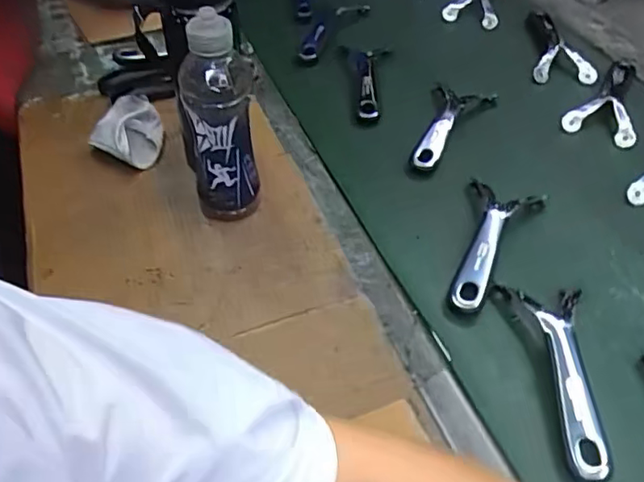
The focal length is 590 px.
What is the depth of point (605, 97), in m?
0.785
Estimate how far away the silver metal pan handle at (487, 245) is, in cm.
61.0
